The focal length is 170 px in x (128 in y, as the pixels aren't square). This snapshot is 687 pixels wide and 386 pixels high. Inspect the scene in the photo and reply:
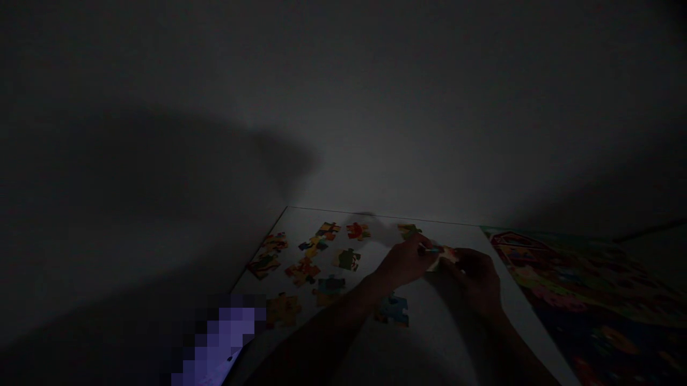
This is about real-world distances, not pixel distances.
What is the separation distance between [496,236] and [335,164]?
1.708 feet

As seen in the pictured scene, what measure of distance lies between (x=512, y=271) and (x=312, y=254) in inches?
17.84

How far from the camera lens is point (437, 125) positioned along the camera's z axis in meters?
0.49

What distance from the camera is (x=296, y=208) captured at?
524 mm

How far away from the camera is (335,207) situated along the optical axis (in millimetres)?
512

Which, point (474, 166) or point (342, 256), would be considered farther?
point (474, 166)

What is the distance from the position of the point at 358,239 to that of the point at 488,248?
0.33 metres

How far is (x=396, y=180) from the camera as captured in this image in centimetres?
49.4

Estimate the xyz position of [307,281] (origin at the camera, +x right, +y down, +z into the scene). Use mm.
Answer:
(-69, 243, 348)

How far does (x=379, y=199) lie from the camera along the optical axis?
499mm

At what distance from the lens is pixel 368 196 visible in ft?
1.64

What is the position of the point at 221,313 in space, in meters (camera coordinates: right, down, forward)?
(-0.188, 0.251, 0.263)

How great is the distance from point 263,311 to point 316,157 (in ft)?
1.54

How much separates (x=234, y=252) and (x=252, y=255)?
0.04m

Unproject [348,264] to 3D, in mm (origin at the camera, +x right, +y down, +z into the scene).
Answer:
(18, 213, 377)

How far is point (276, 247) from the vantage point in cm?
41.6

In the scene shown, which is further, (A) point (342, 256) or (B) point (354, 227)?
(B) point (354, 227)

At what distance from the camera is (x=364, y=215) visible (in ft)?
1.68

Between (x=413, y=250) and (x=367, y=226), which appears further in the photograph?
(x=367, y=226)

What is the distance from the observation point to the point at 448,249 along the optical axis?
318 millimetres

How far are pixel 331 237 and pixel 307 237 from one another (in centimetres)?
6.4

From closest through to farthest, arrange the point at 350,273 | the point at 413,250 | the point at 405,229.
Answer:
1. the point at 413,250
2. the point at 350,273
3. the point at 405,229

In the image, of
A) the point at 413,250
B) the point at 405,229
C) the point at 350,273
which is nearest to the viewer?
the point at 413,250
